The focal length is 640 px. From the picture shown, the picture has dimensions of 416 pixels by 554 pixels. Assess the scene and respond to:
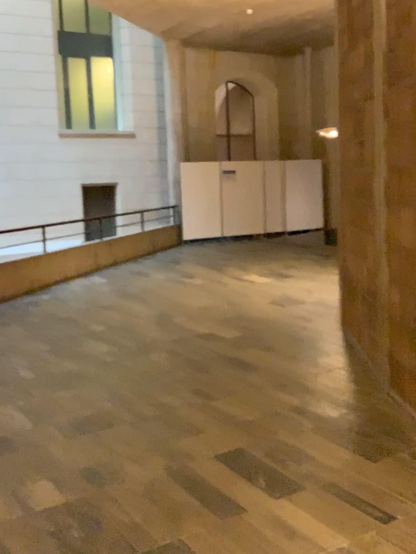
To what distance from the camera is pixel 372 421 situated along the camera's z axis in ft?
13.0

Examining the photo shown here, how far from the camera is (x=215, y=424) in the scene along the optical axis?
4030mm

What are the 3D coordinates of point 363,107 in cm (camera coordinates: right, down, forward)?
(112, -122, 447)

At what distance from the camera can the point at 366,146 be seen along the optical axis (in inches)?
178

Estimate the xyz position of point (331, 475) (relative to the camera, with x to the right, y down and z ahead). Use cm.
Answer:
(63, 101, 332)

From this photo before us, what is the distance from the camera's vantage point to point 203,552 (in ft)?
8.91

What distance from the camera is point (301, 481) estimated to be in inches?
129

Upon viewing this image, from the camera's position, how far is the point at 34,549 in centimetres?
280

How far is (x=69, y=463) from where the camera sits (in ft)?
11.8

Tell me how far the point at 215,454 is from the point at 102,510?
0.77 meters

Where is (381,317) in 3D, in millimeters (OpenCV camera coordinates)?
(1224, 288, 4476)

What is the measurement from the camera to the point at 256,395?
450 cm

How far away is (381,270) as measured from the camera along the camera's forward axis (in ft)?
14.5
